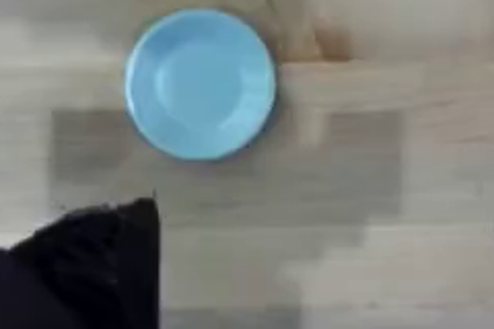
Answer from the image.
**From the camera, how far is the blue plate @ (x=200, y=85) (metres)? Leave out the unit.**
0.402

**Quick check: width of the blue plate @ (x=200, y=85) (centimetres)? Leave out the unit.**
8.1

